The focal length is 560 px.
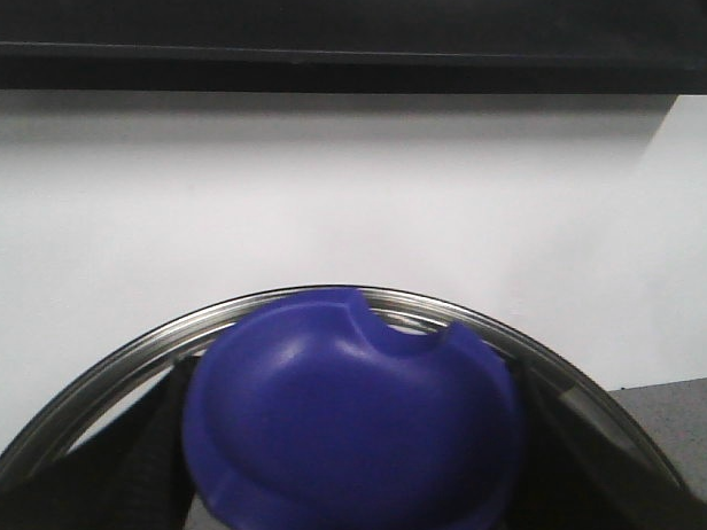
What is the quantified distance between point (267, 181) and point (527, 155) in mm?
193

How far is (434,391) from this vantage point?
0.337ft

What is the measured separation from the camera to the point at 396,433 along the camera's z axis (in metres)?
0.099

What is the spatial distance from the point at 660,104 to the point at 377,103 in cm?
22.1

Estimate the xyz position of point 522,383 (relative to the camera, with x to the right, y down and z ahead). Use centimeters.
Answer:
(3.0, 2.1, 10.1)

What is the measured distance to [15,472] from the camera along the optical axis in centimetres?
16.3

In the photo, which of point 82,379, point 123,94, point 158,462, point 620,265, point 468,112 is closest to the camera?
point 158,462

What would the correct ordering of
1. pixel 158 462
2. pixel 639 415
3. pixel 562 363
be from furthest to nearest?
pixel 639 415 > pixel 562 363 > pixel 158 462

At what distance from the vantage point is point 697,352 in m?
0.560

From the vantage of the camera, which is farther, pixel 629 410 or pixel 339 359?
pixel 629 410

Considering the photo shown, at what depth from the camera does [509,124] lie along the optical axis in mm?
406

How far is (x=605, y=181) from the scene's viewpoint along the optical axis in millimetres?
446

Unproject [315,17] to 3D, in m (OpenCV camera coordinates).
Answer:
(-0.020, -0.126, 0.285)

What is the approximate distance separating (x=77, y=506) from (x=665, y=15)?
14.80 inches

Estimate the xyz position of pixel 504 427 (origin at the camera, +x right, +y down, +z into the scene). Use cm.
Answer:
(2.5, 2.7, 9.7)

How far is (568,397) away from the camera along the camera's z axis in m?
0.202

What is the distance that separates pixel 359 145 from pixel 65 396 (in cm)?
26.5

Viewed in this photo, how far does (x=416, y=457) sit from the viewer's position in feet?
0.317

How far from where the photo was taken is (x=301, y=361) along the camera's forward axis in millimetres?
106

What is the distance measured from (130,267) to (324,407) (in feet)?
1.057

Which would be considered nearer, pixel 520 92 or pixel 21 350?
pixel 520 92

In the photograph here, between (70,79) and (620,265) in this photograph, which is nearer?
(70,79)

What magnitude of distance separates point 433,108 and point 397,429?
322 millimetres
